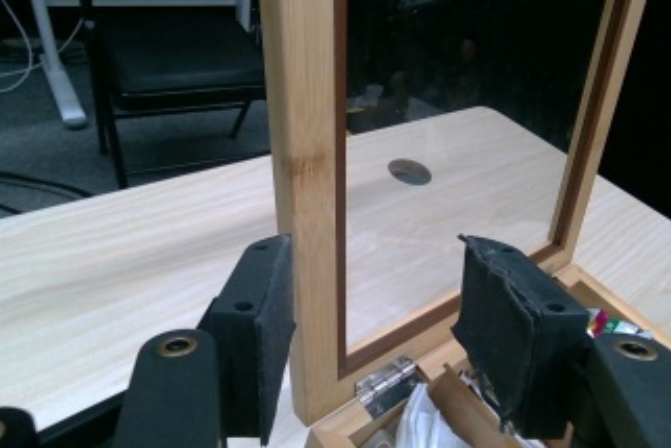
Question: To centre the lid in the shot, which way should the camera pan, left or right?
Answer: Right

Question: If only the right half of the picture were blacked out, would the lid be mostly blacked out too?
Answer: Yes

